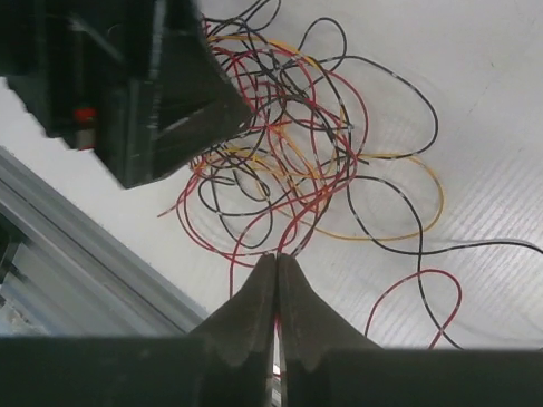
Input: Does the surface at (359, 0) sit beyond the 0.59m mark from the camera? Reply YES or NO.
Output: NO
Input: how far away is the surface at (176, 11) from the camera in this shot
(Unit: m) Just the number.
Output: 0.159
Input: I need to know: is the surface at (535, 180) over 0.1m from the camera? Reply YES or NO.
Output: YES
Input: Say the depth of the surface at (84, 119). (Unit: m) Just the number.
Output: 0.176
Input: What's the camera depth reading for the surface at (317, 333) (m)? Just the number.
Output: 0.080
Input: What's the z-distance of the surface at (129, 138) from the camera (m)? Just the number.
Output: 0.167
